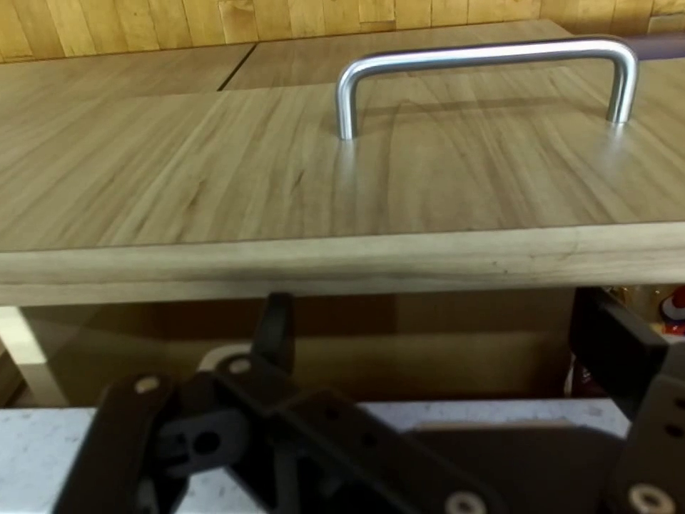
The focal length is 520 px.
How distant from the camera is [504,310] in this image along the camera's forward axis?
0.289 meters

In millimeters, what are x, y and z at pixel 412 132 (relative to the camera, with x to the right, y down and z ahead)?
(27, -48, 202)

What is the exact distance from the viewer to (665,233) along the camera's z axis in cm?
13.7

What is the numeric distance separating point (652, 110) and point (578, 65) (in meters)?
0.067

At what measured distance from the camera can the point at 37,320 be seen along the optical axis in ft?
0.648

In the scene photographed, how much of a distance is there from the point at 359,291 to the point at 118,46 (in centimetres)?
92.0

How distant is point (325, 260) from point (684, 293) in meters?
0.215

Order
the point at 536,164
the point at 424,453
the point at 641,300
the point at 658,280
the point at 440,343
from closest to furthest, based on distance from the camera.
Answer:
the point at 424,453, the point at 658,280, the point at 536,164, the point at 641,300, the point at 440,343

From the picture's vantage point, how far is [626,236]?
5.45 inches

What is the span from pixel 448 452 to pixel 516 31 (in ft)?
2.538

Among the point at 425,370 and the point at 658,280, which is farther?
the point at 425,370

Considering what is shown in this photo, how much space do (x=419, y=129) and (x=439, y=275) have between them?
3.07 inches

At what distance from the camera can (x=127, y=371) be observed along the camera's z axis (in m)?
0.262

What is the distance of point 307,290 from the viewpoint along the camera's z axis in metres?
0.153

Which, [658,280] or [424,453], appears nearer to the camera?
[424,453]

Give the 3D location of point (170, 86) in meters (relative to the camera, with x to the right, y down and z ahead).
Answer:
(-0.213, -0.211, 0.637)

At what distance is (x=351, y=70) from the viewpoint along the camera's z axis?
18.7cm

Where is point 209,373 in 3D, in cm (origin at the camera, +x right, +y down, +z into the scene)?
(-2.9, 2.6, 11.5)

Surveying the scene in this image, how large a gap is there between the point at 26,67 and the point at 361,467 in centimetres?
93.5

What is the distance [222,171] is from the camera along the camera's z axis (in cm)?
18.6

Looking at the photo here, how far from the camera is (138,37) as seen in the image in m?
0.885

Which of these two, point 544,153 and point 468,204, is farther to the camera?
point 544,153

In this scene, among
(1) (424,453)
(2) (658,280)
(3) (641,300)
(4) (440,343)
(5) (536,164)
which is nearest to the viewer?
(1) (424,453)
